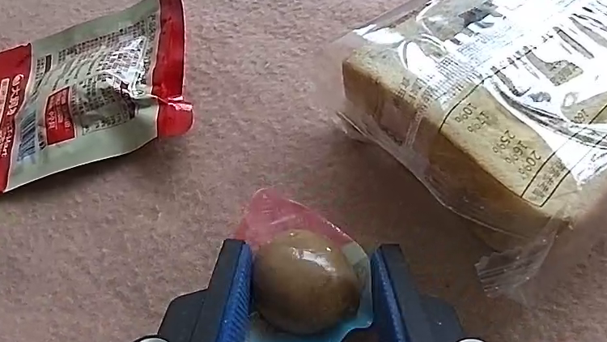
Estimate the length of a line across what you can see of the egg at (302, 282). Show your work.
True size ≈ 2.5 cm
Edge pixels: (278, 236), (325, 327)
Size in pixels = √((325 − 278)² + (327 − 236)²) = 102 px
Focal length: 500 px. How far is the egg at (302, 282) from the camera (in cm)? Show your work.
Distance = focal length × true size ÷ size in pixels = 500 × 2.5 ÷ 102 = 12.3 cm
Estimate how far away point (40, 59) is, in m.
0.197
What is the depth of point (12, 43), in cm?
21.1
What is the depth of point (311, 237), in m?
0.120
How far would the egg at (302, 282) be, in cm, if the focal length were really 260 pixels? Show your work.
Distance = focal length × true size ÷ size in pixels = 260 × 2.5 ÷ 102 = 6.4 cm
